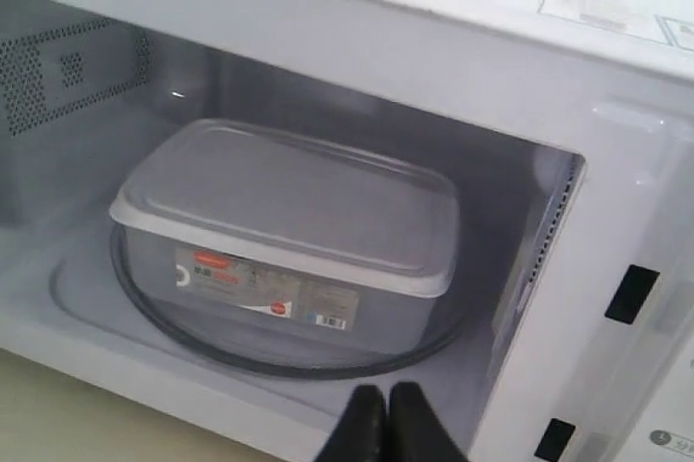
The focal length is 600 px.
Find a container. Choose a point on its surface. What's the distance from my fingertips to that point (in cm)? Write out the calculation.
Where the fingertips would meet: at (384, 424), depth ≈ 12.0 cm
Container: at (263, 227), depth ≈ 32.9 cm
Forward = object depth - fingertip depth = 32.9 - 12.0 = 20.9 cm
Right of the fingertips ≈ -6.7 cm
Down from the fingertips ≈ -5.3 cm
Distance = √(forward² + right² + down²) = √(20.9² + (-6.7)² + (-5.3)²) = 22.6 cm
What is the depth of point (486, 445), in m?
0.27
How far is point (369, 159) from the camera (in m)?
0.42
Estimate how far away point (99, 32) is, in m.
0.41
